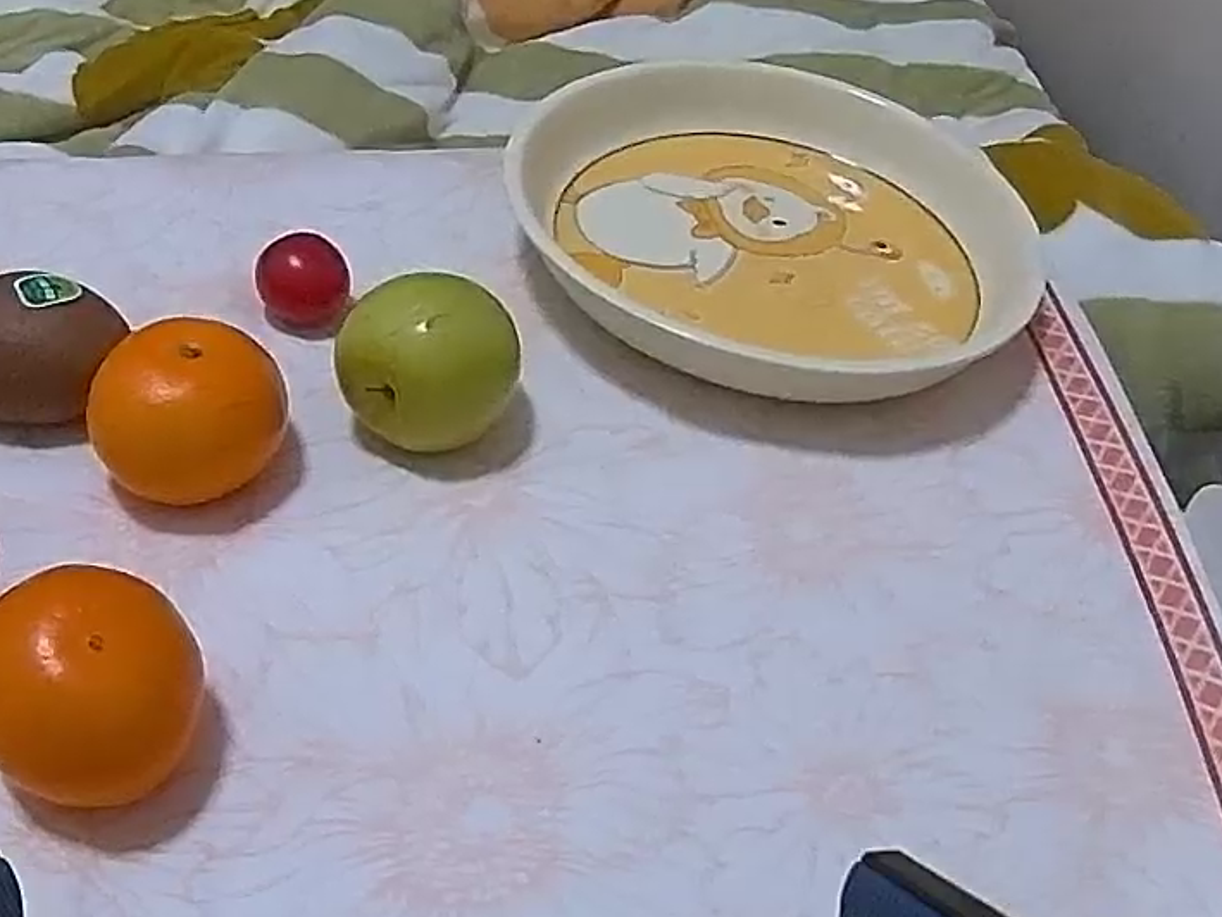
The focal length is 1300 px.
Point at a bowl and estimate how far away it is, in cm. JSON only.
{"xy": [771, 231], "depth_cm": 46.6}
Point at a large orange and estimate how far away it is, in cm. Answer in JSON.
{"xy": [81, 674], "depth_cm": 28.6}
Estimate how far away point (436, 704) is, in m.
0.33
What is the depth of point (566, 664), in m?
0.34
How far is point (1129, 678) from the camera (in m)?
0.33
